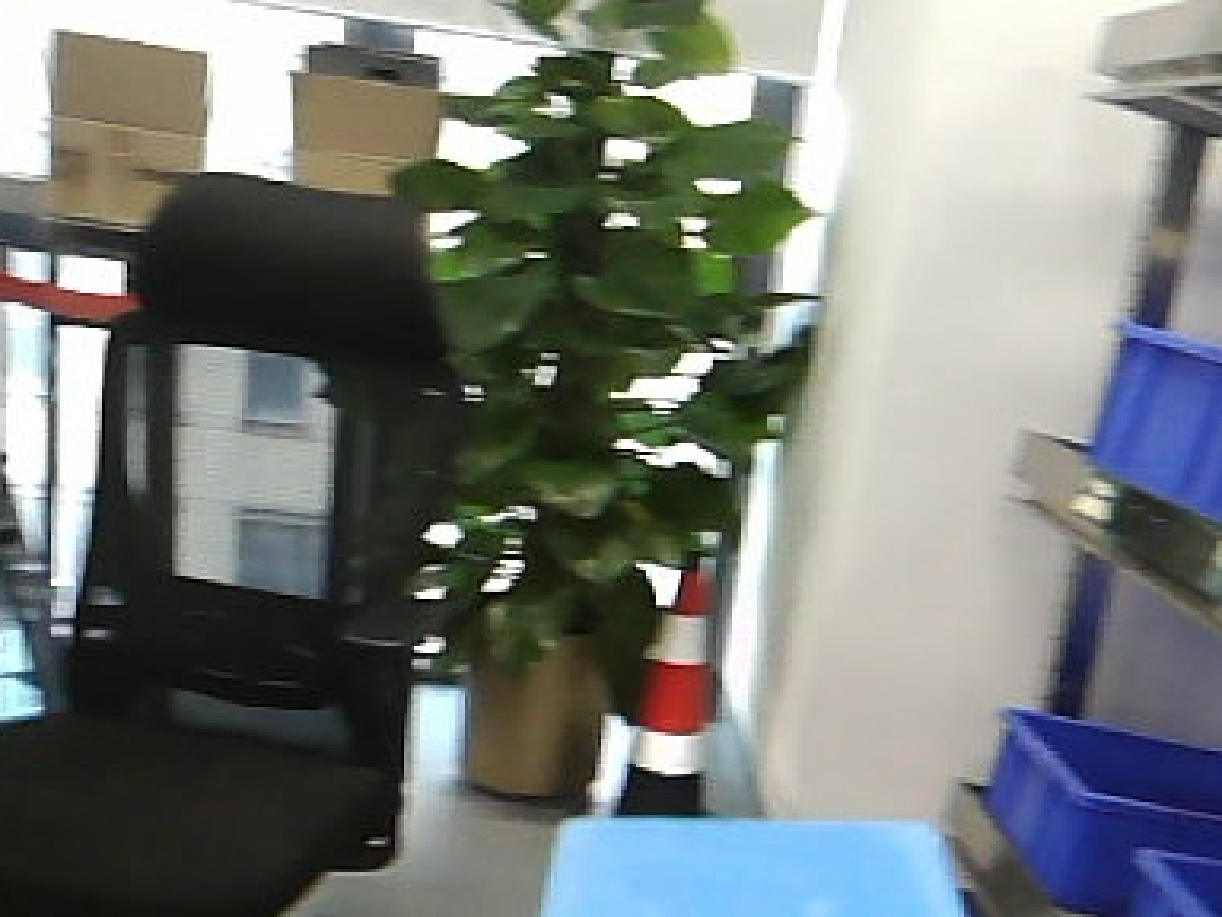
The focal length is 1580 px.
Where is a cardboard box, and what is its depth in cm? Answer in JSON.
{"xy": [128, 100], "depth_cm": 245.1}
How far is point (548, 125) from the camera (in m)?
2.523
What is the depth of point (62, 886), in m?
1.558
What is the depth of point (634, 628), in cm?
257.5
